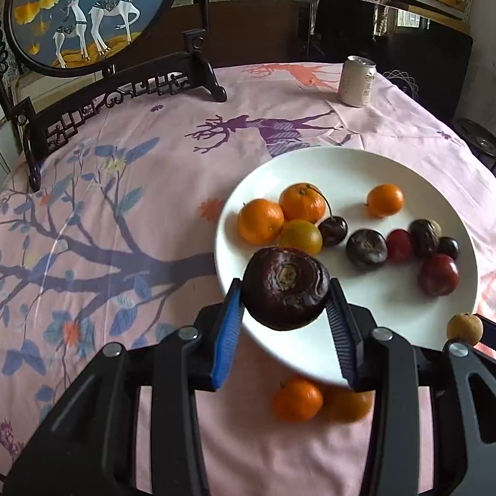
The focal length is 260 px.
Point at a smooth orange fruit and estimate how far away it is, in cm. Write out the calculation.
Location: (261, 217)
Edges: (251, 243), (268, 200)
Size in pixels = sqrt((268 - 251)^2 + (243 - 200)^2) = 46 px
Physical size ≈ 4.0 cm
Distance = focal length * physical size / size in pixels = 260 * 4.0 / 46 = 22.6 cm
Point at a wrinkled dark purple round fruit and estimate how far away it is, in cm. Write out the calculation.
Location: (284, 284)
Edges: (242, 279), (326, 298)
Size in pixels = sqrt((326 - 242)^2 + (298 - 279)^2) = 86 px
Physical size ≈ 3.8 cm
Distance = focal length * physical size / size in pixels = 260 * 3.8 / 86 = 11.5 cm
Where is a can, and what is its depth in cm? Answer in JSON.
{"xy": [358, 75], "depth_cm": 40.4}
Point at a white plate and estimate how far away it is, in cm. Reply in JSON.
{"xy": [344, 173], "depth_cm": 30.1}
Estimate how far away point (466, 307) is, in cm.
18.4
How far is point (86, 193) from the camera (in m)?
0.278
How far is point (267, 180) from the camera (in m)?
0.270
